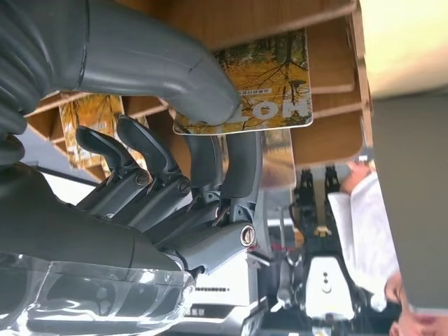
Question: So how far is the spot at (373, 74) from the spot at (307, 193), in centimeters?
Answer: 191.6 centimeters

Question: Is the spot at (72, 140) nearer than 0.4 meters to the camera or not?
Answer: Yes

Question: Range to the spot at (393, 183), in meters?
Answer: 0.301 meters

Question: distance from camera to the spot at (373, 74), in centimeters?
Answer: 32.6 centimeters

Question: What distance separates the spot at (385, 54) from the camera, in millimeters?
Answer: 295 millimeters

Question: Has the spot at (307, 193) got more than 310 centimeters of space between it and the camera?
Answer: No

